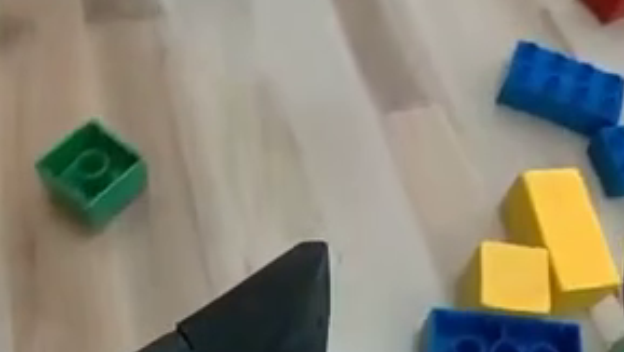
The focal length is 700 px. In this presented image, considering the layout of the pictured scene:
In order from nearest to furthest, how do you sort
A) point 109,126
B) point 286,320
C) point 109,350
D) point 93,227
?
1. point 286,320
2. point 109,350
3. point 93,227
4. point 109,126

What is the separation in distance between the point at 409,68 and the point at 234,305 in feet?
1.014

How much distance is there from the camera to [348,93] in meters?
0.363

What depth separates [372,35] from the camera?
0.386 metres

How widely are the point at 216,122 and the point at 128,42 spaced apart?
6.7cm

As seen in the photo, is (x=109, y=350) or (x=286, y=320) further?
(x=109, y=350)

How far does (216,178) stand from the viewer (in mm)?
332

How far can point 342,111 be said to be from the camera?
357 mm

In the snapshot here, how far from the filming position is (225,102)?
13.96 inches

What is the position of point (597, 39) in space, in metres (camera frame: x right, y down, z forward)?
(0.172, -0.082, 0.400)

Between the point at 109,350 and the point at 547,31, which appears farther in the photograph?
the point at 547,31

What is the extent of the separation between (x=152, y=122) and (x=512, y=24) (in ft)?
0.694

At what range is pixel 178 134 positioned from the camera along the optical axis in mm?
343

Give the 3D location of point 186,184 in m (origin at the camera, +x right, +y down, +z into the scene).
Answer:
(-0.056, 0.004, 0.329)

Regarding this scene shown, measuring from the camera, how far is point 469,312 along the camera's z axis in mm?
281

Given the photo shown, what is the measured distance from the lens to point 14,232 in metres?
0.311

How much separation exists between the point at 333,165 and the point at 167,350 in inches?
10.62

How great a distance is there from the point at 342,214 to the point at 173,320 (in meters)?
0.087

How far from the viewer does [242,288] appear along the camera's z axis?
0.089 m

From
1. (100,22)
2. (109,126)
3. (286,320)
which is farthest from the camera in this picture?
(100,22)

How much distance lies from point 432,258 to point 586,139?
117 mm

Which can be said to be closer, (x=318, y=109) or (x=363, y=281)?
(x=363, y=281)

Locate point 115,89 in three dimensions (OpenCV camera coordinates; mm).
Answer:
(-94, -42, 353)
